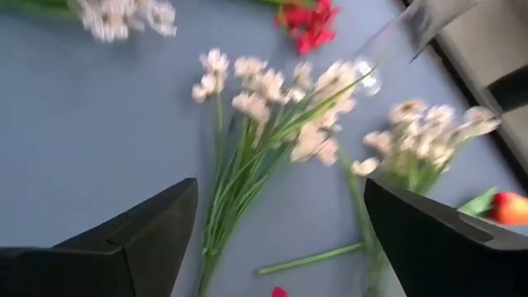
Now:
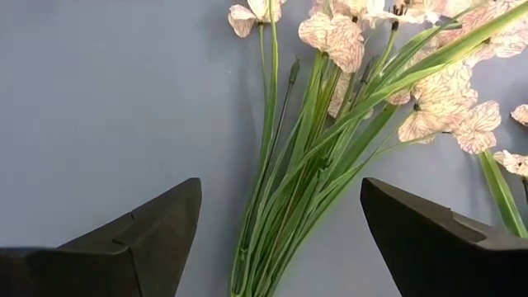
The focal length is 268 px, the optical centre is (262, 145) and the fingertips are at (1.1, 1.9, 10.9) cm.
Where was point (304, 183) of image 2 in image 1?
[239, 187]
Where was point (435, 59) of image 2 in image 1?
[305, 116]
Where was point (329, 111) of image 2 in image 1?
[252, 145]
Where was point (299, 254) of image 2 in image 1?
[239, 227]
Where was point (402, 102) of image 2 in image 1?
[291, 139]
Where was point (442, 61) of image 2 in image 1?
[309, 117]
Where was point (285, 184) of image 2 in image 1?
[228, 188]
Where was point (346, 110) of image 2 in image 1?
[261, 144]
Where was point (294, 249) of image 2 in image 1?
[233, 225]
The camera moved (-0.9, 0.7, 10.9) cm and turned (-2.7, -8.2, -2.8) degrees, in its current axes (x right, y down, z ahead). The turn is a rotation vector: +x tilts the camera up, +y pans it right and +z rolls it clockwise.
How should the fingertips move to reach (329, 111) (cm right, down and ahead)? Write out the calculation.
Same point in image 1: (252, 145)
Lens distortion: small
Corrected for the turn = (252, 145) rotated by (2.7, 8.2, 2.8) degrees = (291, 133)
Disparity in x = 291 − 329 = -38 px
Pixels from centre = 291 − 262 = 29 px
Depth = (focal length × move right − pixels from centre × move ahead) / disparity = (268 × (-0.9) − 29 × 10.9) / (-38) = (-241.2 − 316.1) / (-38) = -557.3 / (-38) = 14.7 cm
Right of the camera = (x − centre x) × depth / focal length = (329 − 262) × 14.7 / 268 = 3.7 cm
Down from the camera = (y − centre y) × depth / focal length = (111 − 145) × 14.7 / 268 = -1.9 cm
From the fingertips = (right, down, depth) − fingertips = (3.7, -1.9, 14.7) − (1.1, 1.9, 10.9) = (2.6, -3.8, 3.8) cm
Would the fingertips close on that exact spot? no
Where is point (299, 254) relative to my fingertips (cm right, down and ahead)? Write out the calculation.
Same point in image 1: (239, 227)
Lens distortion: small
Corrected for the turn = (239, 227) rotated by (2.7, 8.2, 2.8) degrees = (274, 213)
Disparity in y = 213 − 254 = -41 px
Pixels from centre = 213 − 145 = 68 px
Depth = (focal length × move down − pixels from centre × move ahead) / disparity = (268 × 0.7 − 68 × 10.9) / (-41) = (187.6 − 741.2) / (-41) = -553.6 / (-41) = 13.5 cm
Right of the camera = (x − centre x) × depth / focal length = (299 − 262) × 13.5 / 268 = 1.9 cm
Down from the camera = (y − centre y) × depth / focal length = (254 − 145) × 13.5 / 268 = 5.5 cm
From the fingertips = (right, down, depth) − fingertips = (1.9, 5.5, 13.5) − (1.1, 1.9, 10.9) = (0.8, 3.6, 2.6) cm
Would the fingertips close on that exact spot? no
